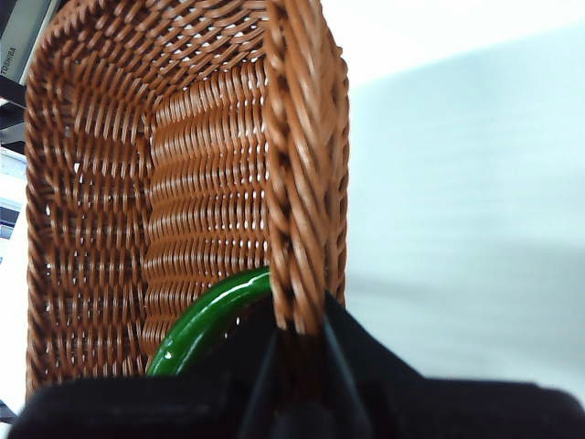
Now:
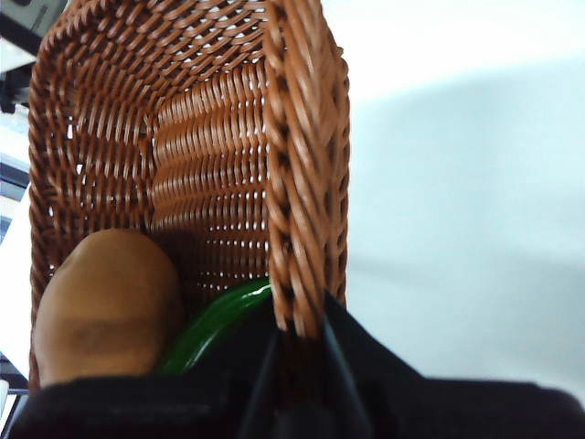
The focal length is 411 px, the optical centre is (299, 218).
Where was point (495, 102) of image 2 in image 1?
[445, 100]
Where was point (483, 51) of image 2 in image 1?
[431, 51]
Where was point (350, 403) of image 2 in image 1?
on the gripper
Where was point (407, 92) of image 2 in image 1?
[363, 98]
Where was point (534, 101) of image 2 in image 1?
[480, 95]
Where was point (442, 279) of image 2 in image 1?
[406, 278]
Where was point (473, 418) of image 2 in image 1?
on the gripper
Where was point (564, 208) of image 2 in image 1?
[515, 198]
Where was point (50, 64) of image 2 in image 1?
moved
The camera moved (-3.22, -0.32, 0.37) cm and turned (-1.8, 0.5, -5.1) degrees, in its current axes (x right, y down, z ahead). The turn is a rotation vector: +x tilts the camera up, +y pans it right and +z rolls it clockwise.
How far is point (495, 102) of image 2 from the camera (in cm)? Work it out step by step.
Match in image 1: (445, 100)
Lens distortion: small
With the camera's turn undone = (445, 100) rotated by (1.8, -0.5, 5.1) degrees = (453, 100)
Shift in x = 453 − 495 = -42 px
Pixels from centre = 453 − 299 = 154 px
Depth = (focal length × move right − pixels from centre × move ahead) ÷ shift = (411 × (-3.22) − 154 × 0.37) ÷ (-42) = (-1323.42 − 56.98) ÷ (-42) = -1380.4 ÷ (-42) = 32.9 cm
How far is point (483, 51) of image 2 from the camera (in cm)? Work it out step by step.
Match in image 1: (431, 51)
Lens distortion: small
With the camera's turn undone = (431, 51) rotated by (1.8, -0.5, 5.1) degrees = (444, 49)
Shift in x = 444 − 483 = -39 px
Pixels from centre = 444 − 299 = 145 px
Depth = (focal length × move right − pixels from centre × move ahead) ÷ shift = (411 × (-3.22) − 145 × 0.37) ÷ (-39) = (-1323.42 − 53.65) ÷ (-39) = -1377.07 ÷ (-39) = 35.3 cm
